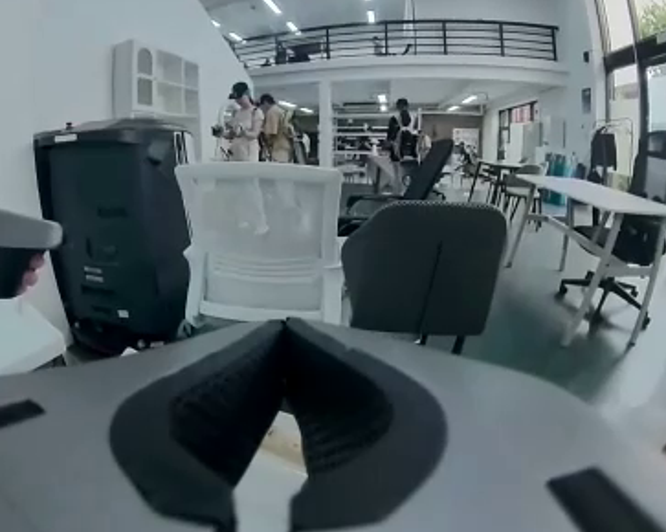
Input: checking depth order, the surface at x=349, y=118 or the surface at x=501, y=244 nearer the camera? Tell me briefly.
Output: The surface at x=501, y=244 sits closer.
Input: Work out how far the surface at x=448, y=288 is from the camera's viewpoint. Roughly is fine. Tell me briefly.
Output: That's 2 feet.
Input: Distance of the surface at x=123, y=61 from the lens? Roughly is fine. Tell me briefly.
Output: 5 feet, roughly.
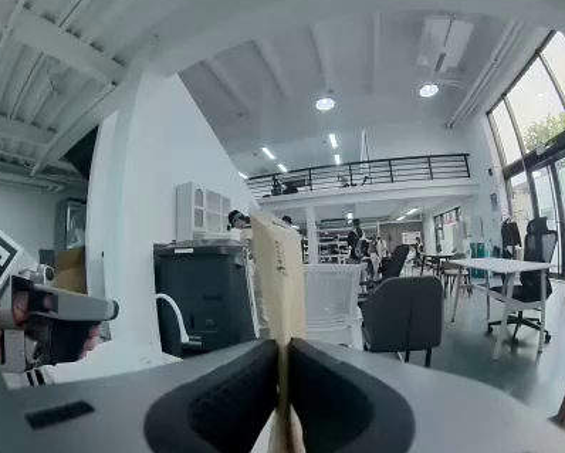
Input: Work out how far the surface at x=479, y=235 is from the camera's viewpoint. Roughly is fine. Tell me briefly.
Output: That's 14 feet.
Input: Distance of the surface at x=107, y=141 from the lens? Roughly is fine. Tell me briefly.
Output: 5 feet, roughly.
